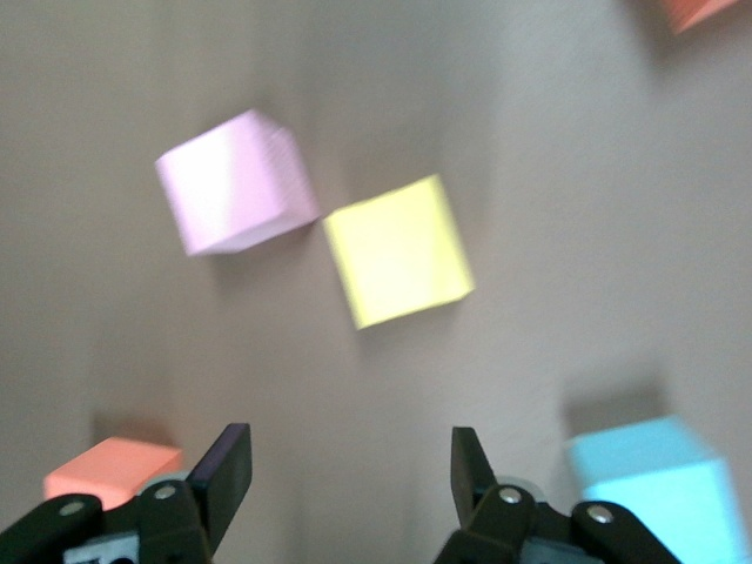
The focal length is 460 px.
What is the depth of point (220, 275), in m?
0.33
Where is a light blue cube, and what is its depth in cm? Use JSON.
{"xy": [651, 467], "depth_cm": 23.4}
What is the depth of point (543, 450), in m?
0.29
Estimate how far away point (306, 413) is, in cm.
32.5
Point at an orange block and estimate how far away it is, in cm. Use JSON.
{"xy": [113, 470], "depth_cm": 31.5}
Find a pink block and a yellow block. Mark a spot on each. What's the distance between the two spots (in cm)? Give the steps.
Pink block: pixel (236, 181), depth ≈ 25.4 cm
Yellow block: pixel (395, 246), depth ≈ 23.9 cm
Gap across the image ≈ 9.6 cm
Depth gap = 25.4 - 23.9 = 1.5 cm
Straight-line distance = √(gap across the image² + depth gap²) = √(9.6² + 1.5²) = 9.7 cm
